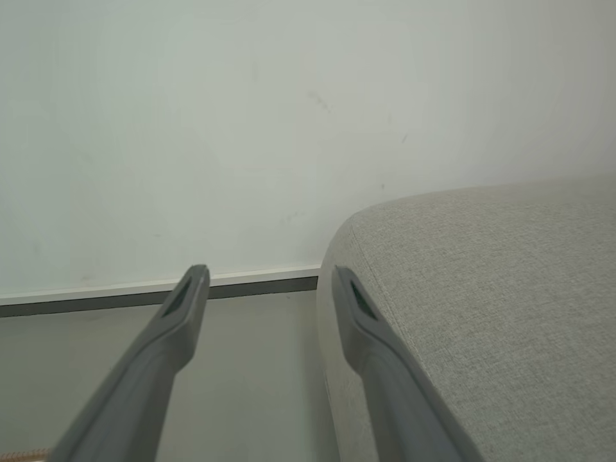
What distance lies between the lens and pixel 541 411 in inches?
6.77

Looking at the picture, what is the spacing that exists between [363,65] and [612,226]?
40.5 cm

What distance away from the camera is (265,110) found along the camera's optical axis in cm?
55.2

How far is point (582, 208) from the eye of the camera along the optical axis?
1.033 feet

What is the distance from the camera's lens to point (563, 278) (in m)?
0.24

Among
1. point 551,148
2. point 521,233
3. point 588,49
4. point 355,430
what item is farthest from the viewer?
point 551,148

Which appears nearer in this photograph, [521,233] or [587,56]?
[521,233]

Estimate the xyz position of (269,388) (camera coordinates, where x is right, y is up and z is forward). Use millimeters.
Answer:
(-70, -287, 545)

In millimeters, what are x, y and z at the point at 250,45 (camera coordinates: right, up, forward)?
(-92, 290, 503)

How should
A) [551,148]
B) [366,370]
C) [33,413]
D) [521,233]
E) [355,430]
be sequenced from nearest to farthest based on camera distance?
[366,370] < [355,430] < [521,233] < [33,413] < [551,148]

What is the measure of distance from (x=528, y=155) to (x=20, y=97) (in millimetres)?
926

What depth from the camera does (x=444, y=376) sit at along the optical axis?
0.21 metres

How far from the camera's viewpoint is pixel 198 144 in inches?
22.20

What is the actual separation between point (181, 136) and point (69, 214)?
29.7cm

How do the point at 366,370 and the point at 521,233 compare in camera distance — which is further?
the point at 521,233

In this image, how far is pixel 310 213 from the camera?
2.174ft

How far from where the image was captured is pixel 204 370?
1.888 ft

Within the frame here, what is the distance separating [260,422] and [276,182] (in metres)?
0.43

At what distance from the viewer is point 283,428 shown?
0.48 meters

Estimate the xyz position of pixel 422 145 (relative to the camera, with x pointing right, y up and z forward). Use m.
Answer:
(0.209, 0.158, 0.620)

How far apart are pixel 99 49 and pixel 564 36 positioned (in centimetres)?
74.6

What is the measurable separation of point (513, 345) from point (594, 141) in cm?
65.8

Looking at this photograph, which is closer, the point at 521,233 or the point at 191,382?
the point at 521,233
